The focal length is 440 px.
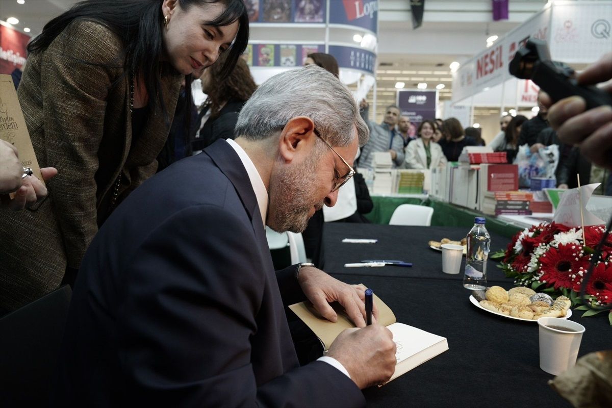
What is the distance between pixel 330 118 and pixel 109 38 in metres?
0.82

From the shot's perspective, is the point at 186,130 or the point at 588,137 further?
the point at 186,130

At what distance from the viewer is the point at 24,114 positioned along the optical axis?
55.1 inches

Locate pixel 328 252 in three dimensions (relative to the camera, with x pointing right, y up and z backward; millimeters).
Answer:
(107, -227, -2072)

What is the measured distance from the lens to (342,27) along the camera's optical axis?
22.9 feet

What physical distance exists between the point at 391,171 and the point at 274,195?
379 centimetres

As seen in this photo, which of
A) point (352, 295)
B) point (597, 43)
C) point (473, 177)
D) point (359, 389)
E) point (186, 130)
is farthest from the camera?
point (597, 43)

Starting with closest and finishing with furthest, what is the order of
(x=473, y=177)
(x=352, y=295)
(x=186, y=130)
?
(x=352, y=295)
(x=186, y=130)
(x=473, y=177)

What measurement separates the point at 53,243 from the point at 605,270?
5.50ft

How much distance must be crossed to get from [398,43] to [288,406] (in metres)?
12.0

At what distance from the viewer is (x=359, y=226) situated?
299 centimetres

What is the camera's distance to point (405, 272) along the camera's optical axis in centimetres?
169

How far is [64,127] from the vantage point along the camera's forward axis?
4.41 feet

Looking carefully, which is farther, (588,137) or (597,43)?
(597,43)

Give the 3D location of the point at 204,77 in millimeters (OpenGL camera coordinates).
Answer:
(-563, 702, -2439)

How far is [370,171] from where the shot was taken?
15.5 ft

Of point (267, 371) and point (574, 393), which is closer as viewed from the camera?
point (574, 393)

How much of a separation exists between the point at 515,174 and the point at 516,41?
3243 millimetres

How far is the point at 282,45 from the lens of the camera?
6.81 metres

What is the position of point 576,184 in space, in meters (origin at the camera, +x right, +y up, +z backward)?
(2.42, 0.17, -3.95)

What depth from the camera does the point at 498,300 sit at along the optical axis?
4.09ft

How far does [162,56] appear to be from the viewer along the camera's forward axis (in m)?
1.50

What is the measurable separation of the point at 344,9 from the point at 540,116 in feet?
11.8
